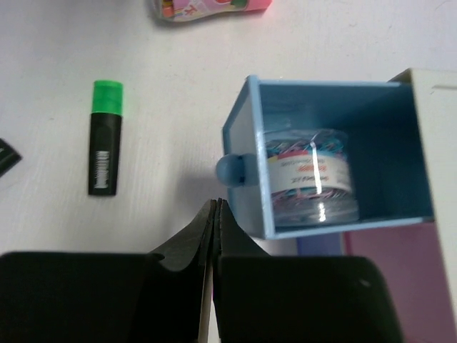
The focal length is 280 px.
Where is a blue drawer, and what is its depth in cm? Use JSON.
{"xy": [375, 112], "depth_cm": 17.3}
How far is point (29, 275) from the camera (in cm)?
3.2
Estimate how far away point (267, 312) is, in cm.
3.0
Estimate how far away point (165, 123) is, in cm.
27.5
